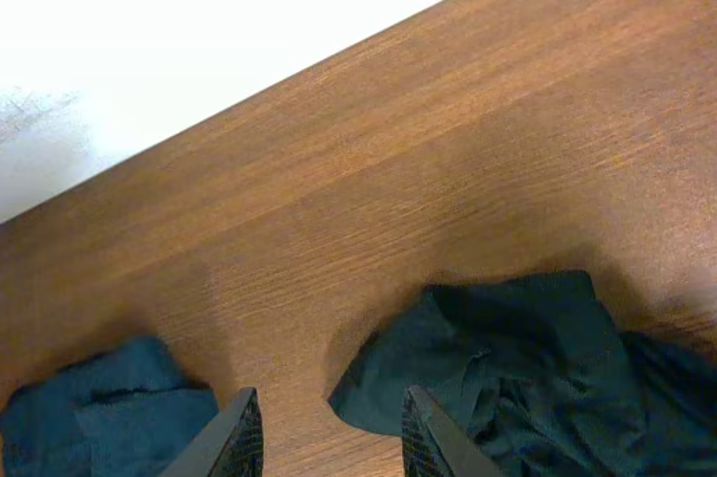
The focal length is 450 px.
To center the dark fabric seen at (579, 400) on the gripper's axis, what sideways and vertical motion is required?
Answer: Shift 18.6 cm to the right and 18.1 cm down.
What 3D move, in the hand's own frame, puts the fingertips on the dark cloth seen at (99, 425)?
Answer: The hand-frame displacement from the fingertips to the dark cloth seen at (99, 425) is 22.8 cm to the left, 26.8 cm down and 24.0 cm forward.
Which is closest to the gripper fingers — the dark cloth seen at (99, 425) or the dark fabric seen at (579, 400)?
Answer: The dark fabric is nearer.
